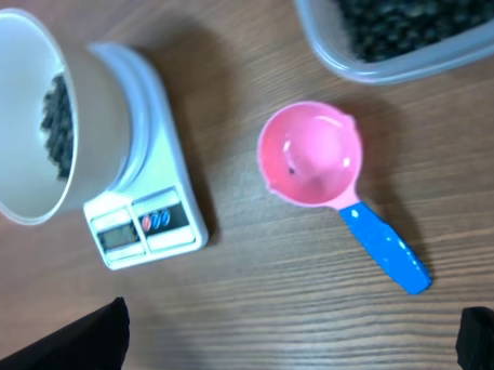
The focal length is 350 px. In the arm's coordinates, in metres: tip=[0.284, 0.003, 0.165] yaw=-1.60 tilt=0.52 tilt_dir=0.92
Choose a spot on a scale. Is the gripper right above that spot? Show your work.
Scale: at (145, 221)
Where the gripper would land: (403, 213)
Gap right in the image ≈ -0.246 m
Gap up in the image ≈ -0.026 m
Image right, in the arm's axes = (cos(yaw), sin(yaw)) = (cos(-1.60), sin(-1.60)) = (-0.029, -1.000)
Image up, in the arm's axes = (-sin(yaw), cos(yaw)) = (1.000, -0.029)
Move = gap right · image right + gap up · image up = -0.246 · (-0.029, -1.000) + (-0.026) · (1.000, -0.029) = (-0.019, 0.247) m
New position = tip + move = (0.284, 0.003) + (-0.019, 0.247) = (0.265, 0.250) m
Length of the move = √((-0.019)² + 0.247²) = 0.248 m
Lined up (within 0.02 m)? 0.248 ≥ 0.02, so no
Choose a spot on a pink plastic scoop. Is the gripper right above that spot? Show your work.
Pink plastic scoop: at (310, 145)
Where the gripper would land: (403, 213)
Gap right in the image ≈ -0.069 m
Gap up in the image ≈ 0.048 m
Image right, in the arm's axes = (cos(yaw), sin(yaw)) = (cos(-1.60), sin(-1.60)) = (-0.029, -1.000)
Image up, in the arm's axes = (-sin(yaw), cos(yaw)) = (1.000, -0.029)
Move = gap right · image right + gap up · image up = -0.069 · (-0.029, -1.000) + 0.048 · (1.000, -0.029) = (0.050, 0.068) m
New position = tip + move = (0.284, 0.003) + (0.050, 0.068) = (0.334, 0.071) m
Length of the move = √(0.050² + 0.068²) = 0.084 m
Lined up (within 0.02 m)? 0.084 ≥ 0.02, so no
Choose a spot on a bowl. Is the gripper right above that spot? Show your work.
Bowl: at (19, 54)
Where the gripper would land: (403, 213)
Gap right in the image ≈ -0.330 m
Gap up in the image ≈ 0.129 m
Image right, in the arm's axes = (cos(yaw), sin(yaw)) = (cos(-1.60), sin(-1.60)) = (-0.029, -1.000)
Image up, in the arm's axes = (-sin(yaw), cos(yaw)) = (1.000, -0.029)
Move = gap right · image right + gap up · image up = -0.330 · (-0.029, -1.000) + 0.129 · (1.000, -0.029) = (0.139, 0.326) m
New position = tip + move = (0.284, 0.003) + (0.139, 0.326) = (0.423, 0.329) m
Length of the move = √(0.139² + 0.326²) = 0.354 m
Lined up (within 0.02 m)? 0.354 ≥ 0.02, so no
